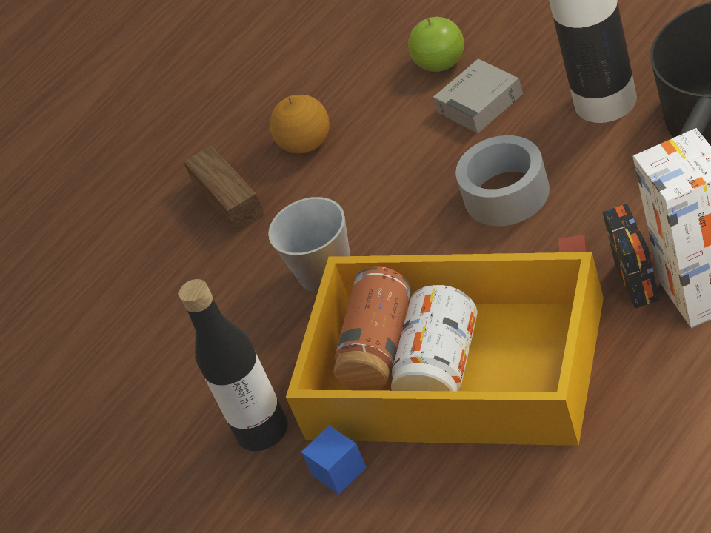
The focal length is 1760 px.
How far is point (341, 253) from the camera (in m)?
2.013
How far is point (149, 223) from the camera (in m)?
2.213
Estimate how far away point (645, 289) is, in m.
1.889
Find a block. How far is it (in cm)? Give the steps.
Position in the image: (224, 188)
Opposite edges: (209, 200), (239, 175)
Size in the image = √((239 − 209)² + (200 − 175)²) = 39 px
Real size ≈ 4.8 cm
Distance = focal length × real size ÷ size in the image = 1760 × 4.8 ÷ 39 = 216.6 cm
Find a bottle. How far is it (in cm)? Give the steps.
Position in the image: (233, 372)
Opposite edges: (203, 377), (254, 351)
Size in the image = √((254 − 203)² + (377 − 351)²) = 57 px
Real size ≈ 5.8 cm
Distance = focal length × real size ÷ size in the image = 1760 × 5.8 ÷ 57 = 179.1 cm
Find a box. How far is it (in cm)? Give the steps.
Position in the image: (478, 95)
Opposite edges: (450, 119), (505, 71)
Size in the image = √((505 − 450)² + (119 − 71)²) = 73 px
Real size ≈ 9.0 cm
Distance = focal length × real size ÷ size in the image = 1760 × 9.0 ÷ 73 = 217.0 cm
